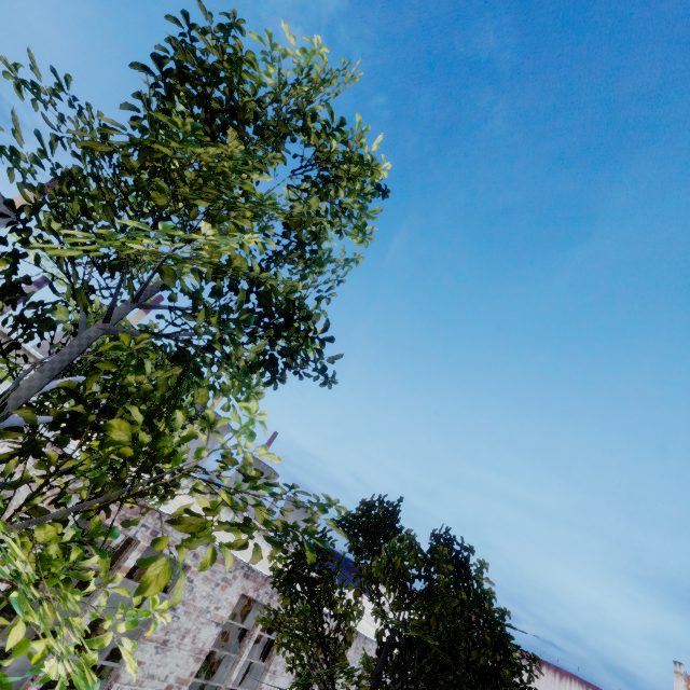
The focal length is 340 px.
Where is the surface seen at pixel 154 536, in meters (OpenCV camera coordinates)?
(-4.78, 4.81, 8.66)

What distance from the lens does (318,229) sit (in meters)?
6.21

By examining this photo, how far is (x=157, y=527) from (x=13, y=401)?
6.91m

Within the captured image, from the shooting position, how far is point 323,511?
8.08 feet

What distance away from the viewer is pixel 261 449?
10.1ft

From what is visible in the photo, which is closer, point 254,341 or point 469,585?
point 254,341

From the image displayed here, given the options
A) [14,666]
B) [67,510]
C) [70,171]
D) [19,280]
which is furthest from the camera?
[14,666]

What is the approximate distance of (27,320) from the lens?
4.00 m

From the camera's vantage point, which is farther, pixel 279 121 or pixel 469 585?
pixel 469 585

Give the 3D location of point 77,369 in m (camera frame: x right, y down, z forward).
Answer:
(-3.62, 0.33, 4.66)

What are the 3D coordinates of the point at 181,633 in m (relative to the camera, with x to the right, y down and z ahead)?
(-4.51, 7.95, 9.52)

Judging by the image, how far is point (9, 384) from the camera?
11.8 meters

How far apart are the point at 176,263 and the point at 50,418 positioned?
2322 millimetres

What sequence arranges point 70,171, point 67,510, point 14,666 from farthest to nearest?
point 14,666
point 70,171
point 67,510

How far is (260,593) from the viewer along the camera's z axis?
11852 mm

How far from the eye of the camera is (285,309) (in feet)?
15.0

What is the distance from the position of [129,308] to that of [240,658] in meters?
13.0

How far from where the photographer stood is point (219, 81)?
14.7 feet

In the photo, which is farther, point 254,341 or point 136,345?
point 254,341

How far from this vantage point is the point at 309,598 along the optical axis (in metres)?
7.99

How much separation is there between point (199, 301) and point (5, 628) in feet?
49.0

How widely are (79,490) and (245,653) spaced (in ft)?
40.0

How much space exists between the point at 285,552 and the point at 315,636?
1.81 meters
